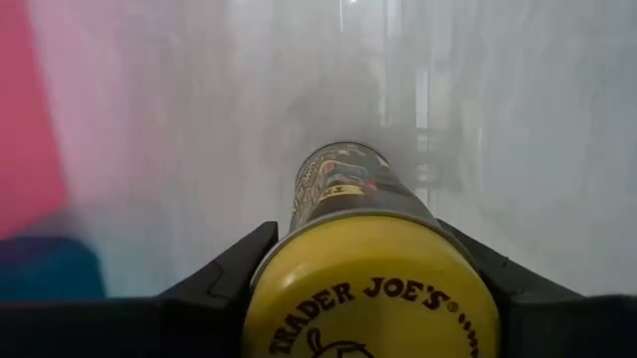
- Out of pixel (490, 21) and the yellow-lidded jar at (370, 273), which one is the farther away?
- pixel (490, 21)
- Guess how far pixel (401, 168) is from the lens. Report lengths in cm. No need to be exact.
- 18 centimeters
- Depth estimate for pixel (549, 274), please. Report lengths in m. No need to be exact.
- 0.19 meters
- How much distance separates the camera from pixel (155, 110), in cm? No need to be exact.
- 18 centimeters
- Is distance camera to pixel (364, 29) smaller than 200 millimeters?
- yes
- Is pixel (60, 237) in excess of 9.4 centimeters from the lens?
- yes
